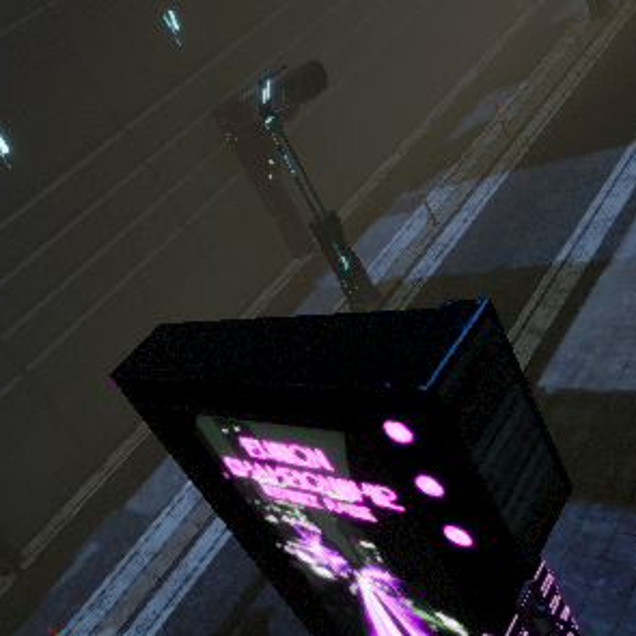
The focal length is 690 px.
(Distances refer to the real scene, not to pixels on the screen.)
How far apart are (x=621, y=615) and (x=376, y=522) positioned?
18.9 ft

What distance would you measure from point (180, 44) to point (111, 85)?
2.61 metres

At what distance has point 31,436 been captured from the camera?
1516 centimetres

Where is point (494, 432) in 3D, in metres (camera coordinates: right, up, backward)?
(0.66, -0.46, -2.77)

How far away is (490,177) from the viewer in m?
19.4

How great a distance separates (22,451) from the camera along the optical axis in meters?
15.0

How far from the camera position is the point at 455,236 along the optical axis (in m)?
17.5

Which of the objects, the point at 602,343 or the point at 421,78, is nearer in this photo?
the point at 602,343

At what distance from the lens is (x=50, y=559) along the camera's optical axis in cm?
1388

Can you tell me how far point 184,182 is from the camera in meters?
18.4

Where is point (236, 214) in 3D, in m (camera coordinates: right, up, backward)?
(-2.47, 2.85, -19.75)

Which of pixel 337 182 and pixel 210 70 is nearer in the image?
pixel 210 70

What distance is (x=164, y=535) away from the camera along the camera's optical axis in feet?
42.0

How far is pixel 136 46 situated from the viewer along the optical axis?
1779cm

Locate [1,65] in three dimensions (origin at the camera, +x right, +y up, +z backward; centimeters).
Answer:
(-709, 554, -1495)

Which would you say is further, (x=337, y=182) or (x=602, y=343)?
(x=337, y=182)

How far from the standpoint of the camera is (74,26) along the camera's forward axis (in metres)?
16.3

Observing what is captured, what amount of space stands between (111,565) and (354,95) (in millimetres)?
16883

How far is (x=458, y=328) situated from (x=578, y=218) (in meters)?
13.8

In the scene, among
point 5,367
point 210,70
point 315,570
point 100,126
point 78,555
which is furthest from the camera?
point 210,70

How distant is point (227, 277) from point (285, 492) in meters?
16.0

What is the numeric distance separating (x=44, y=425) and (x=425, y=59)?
63.1 ft

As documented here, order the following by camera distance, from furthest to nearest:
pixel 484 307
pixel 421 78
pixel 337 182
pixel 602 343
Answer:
pixel 421 78 > pixel 337 182 > pixel 602 343 > pixel 484 307
